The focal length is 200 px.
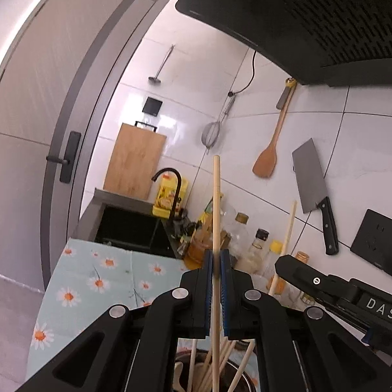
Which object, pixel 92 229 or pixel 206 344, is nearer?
pixel 206 344

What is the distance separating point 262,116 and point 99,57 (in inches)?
36.25

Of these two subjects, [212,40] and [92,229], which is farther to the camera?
[212,40]

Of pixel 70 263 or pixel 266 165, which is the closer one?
pixel 70 263

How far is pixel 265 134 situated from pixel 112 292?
2.221ft

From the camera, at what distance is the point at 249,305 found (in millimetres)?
69

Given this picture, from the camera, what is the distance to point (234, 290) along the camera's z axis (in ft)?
0.265

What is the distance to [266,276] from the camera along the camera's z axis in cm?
42.5

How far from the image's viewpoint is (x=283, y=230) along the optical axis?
47.6 cm

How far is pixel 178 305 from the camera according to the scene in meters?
0.071

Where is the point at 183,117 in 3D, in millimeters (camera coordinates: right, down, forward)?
(-73, -426, 1035)

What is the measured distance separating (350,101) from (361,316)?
50.6 cm

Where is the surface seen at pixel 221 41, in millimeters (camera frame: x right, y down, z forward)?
(123, -940, 946)

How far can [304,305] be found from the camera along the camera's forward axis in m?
0.297

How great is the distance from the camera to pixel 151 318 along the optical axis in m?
0.063

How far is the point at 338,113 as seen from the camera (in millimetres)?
379

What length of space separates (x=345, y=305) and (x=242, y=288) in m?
0.065

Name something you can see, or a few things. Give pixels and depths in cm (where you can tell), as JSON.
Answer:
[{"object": "dark holder", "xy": [246, 378]}, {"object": "wooden spatula", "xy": [268, 157], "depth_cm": 59.1}, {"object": "daisy-print bench", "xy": [93, 281], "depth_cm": 42.8}, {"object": "cutting board", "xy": [135, 161], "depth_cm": 101.0}, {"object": "cleaver", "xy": [312, 190], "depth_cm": 40.9}, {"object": "chopstick", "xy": [215, 216], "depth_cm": 13.2}]
